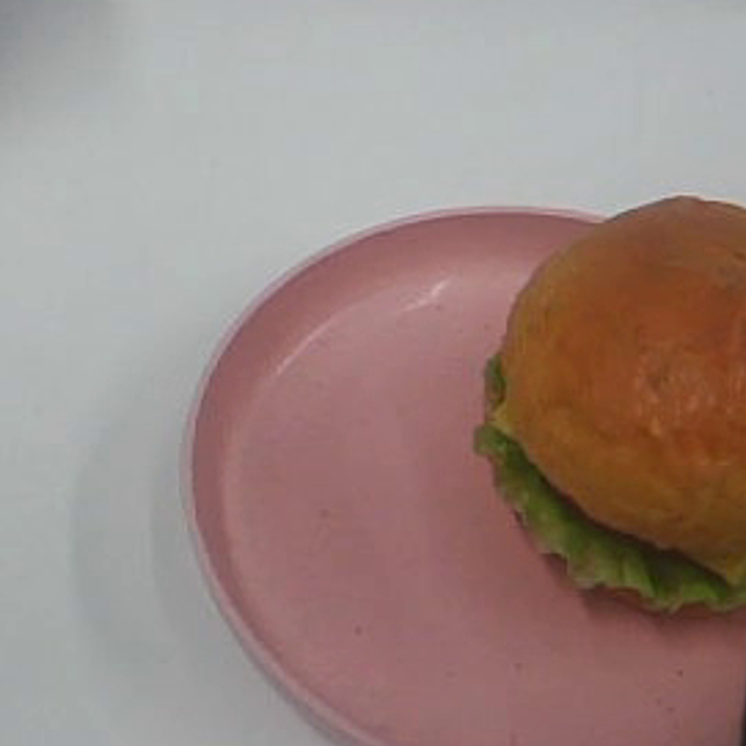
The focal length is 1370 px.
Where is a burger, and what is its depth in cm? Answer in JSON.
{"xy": [695, 397], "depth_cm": 31.4}
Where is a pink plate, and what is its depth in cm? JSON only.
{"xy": [359, 551], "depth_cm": 38.3}
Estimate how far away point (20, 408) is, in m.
0.425
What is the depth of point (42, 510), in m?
0.400
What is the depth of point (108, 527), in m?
0.396
